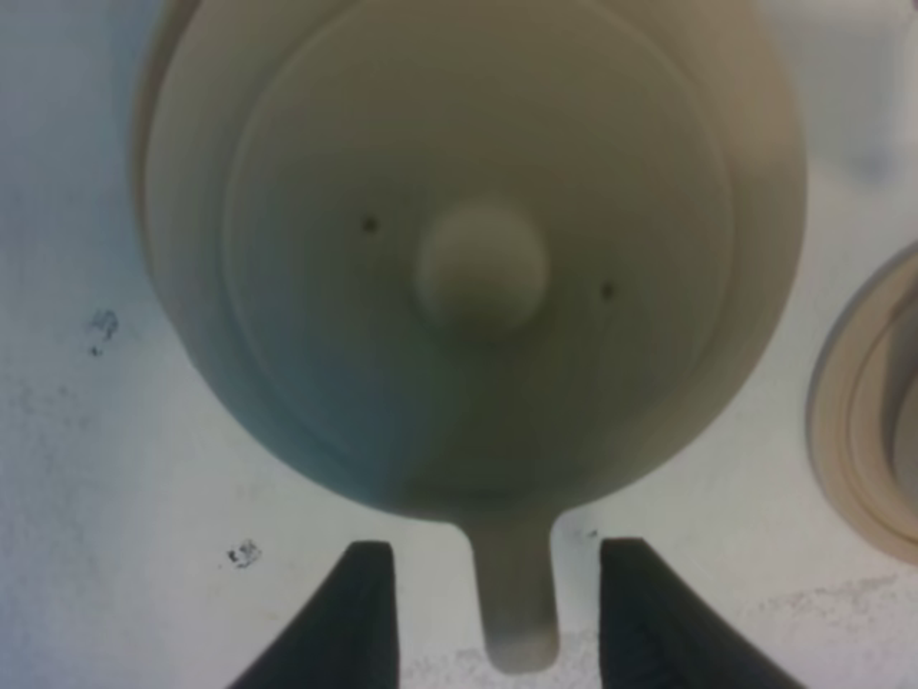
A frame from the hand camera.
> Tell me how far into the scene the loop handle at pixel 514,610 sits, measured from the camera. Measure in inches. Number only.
4.7
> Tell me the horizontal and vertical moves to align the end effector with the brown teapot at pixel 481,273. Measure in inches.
left: 0.1; up: 1.9
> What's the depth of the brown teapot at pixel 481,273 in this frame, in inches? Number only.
3.7
